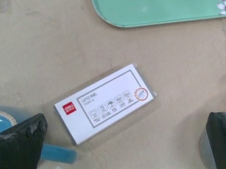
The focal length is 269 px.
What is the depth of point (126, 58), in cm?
39.2
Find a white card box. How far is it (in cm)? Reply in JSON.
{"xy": [103, 102], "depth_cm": 32.7}
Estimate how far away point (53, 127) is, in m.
0.337
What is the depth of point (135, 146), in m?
0.356
